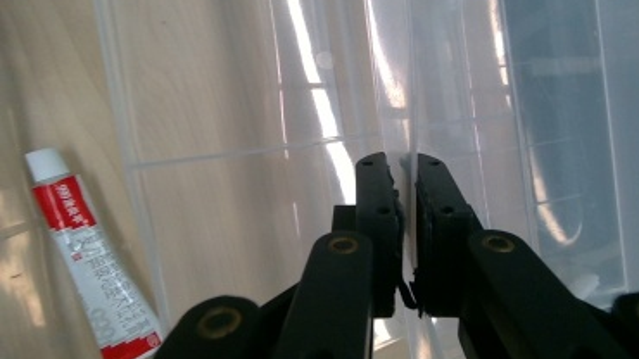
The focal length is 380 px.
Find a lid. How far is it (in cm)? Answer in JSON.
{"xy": [44, 161], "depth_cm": 19.6}
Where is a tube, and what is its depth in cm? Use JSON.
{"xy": [123, 320], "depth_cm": 21.5}
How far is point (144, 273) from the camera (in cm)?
23.3
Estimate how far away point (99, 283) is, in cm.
20.7
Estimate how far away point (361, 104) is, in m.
0.301
